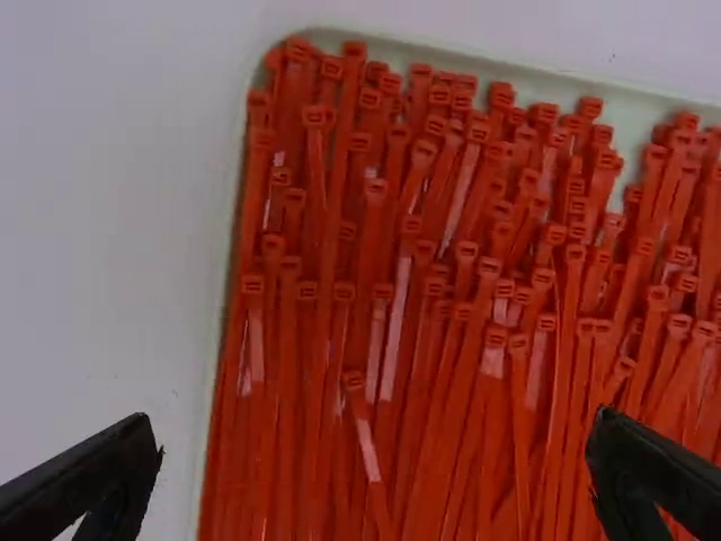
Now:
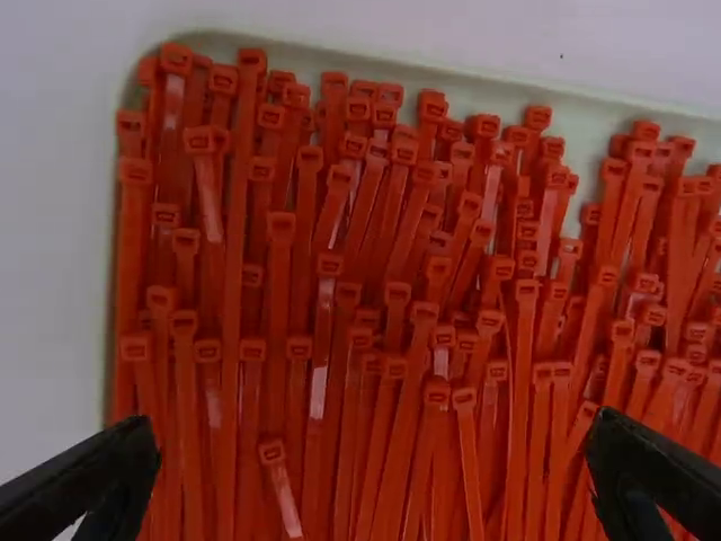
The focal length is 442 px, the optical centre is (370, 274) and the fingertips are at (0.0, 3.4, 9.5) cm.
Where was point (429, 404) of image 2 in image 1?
[489, 344]
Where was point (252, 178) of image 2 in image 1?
[352, 149]
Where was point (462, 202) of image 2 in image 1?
[523, 177]
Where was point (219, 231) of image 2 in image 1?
[322, 192]
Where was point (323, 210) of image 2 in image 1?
[407, 178]
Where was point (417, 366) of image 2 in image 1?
[480, 313]
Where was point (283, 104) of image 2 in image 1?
[379, 89]
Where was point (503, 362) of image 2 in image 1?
[552, 315]
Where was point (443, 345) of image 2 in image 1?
[503, 296]
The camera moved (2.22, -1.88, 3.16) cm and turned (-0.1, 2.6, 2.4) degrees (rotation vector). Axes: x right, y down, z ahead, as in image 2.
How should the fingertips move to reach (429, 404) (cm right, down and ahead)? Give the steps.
Same point in image 1: (489, 344)
Lens distortion: small
Without the rotation = (489, 344) rotated by (0.1, -2.6, -2.4) degrees = (470, 338)
Parallax in y = 338 - 404 = -66 px
Pixels from centre = 338 - 274 = 64 px
Depth = (focal length × move down - pixels from centre × move ahead) / parallax = (442 × (-1.88) - 64 × 3.16) / (-66) = (-830.96 - 202.24) / (-66) = -1033.2 / (-66) = 15.7 cm
Right of the camera = (x - centre x) × depth / focal length = (429 - 370) × 15.7 / 442 = 2.1 cm
Down from the camera = (y - centre y) × depth / focal length = (404 - 274) × 15.7 / 442 = 4.6 cm
Offset = (right, down, depth) - fingertips = (2.1, 4.6, 15.7) - (0.0, 3.4, 9.5) = (2.1, 1.2, 6.2) cm
Between the fingers? no
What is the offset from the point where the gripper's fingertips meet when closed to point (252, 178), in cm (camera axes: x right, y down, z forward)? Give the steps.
Same point in image 1: (352, 149)
Lens distortion: small
Without the rotation = (352, 149) rotated by (0.1, -2.6, -2.4) degrees = (327, 149)
Parallax in x = 327 - 252 = 75 px
Pixels from centre = 327 - 370 = -43 px
Depth = (focal length × move right - pixels from centre × move ahead) / parallax = (442 × 2.22 - (-43) × 3.16) / 75 = (981.24 - (-135.88)) / 75 = 1117.12 / 75 = 14.9 cm
Right of the camera = (x - centre x) × depth / focal length = (252 - 370) × 14.9 / 442 = -4.0 cm
Down from the camera = (y - centre y) × depth / focal length = (178 - 274) × 14.9 / 442 = -3.2 cm
Offset = (right, down, depth) - fingertips = (-4.0, -3.2, 14.9) - (0.0, 3.4, 9.5) = (-4.0, -6.6, 5.4) cm
Between the fingers? no
